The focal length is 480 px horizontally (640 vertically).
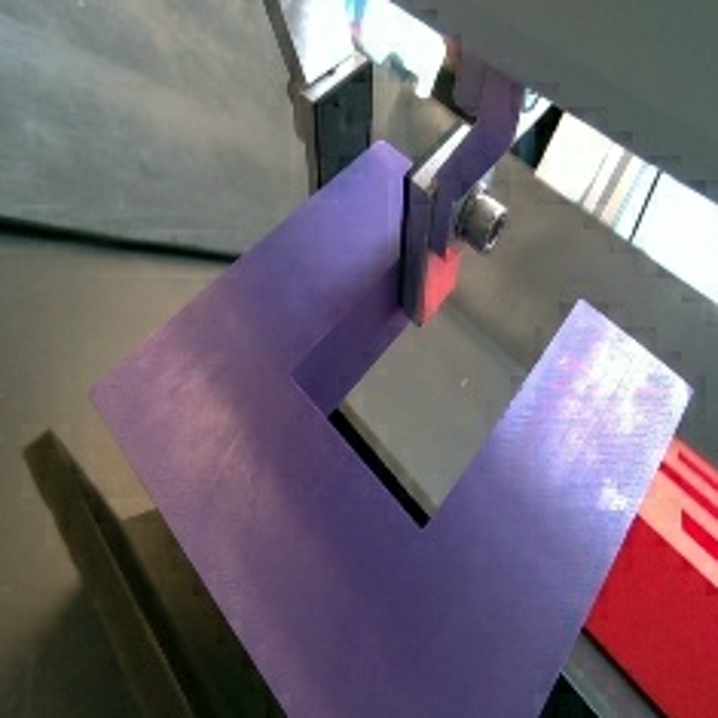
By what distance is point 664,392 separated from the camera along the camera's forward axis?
14.5 cm

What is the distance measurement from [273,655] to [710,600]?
0.195 metres

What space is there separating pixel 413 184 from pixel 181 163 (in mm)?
207

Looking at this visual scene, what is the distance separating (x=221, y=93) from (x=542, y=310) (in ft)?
1.207

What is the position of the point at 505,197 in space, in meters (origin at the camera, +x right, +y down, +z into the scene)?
(0.171, -0.142, 0.555)

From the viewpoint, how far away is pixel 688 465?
37.1 cm

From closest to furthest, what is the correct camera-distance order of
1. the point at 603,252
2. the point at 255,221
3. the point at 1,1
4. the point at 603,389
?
the point at 603,389, the point at 1,1, the point at 255,221, the point at 603,252

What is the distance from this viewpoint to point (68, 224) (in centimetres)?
23.7

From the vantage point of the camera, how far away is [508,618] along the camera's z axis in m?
0.117

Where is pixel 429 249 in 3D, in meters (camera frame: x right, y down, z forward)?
(0.024, -0.028, 0.163)

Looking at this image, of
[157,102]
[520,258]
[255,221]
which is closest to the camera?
[157,102]

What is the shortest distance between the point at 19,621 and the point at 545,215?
53.4cm

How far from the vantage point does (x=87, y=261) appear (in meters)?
0.240

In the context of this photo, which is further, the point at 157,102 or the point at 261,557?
the point at 157,102

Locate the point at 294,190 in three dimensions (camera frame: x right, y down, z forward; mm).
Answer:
(-53, -105, 394)

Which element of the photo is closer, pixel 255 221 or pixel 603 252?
pixel 255 221

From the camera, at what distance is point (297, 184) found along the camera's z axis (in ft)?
1.308

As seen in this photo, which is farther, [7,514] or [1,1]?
[1,1]

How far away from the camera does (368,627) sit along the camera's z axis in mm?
116

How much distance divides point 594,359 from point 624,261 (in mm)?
405

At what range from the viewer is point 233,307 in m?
0.158

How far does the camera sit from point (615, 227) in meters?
0.544

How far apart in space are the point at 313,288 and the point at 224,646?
3.42 inches
